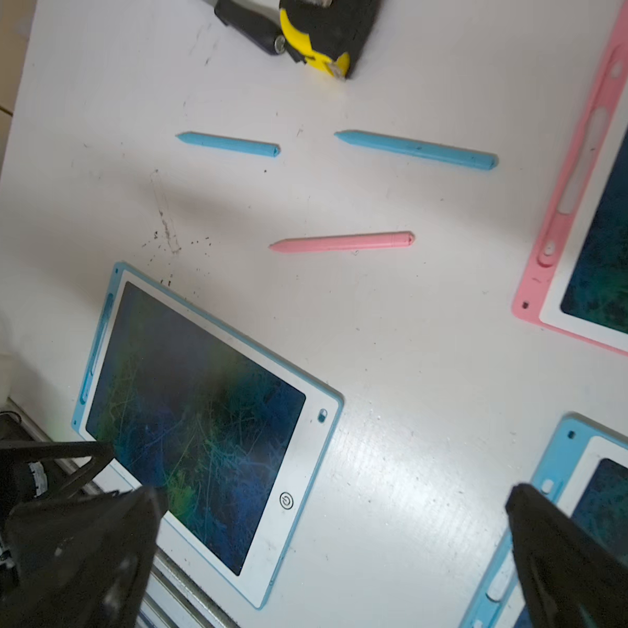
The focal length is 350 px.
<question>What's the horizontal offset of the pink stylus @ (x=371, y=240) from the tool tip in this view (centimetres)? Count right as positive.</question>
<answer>3.3</answer>
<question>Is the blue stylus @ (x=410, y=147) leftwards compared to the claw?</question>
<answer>No</answer>
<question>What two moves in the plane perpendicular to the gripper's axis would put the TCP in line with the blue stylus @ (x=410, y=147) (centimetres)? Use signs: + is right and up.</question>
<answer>(5.9, 7.2)</answer>
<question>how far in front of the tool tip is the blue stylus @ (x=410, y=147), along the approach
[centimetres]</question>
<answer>21.4</answer>
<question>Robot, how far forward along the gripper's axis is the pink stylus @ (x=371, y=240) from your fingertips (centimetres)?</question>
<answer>19.6</answer>
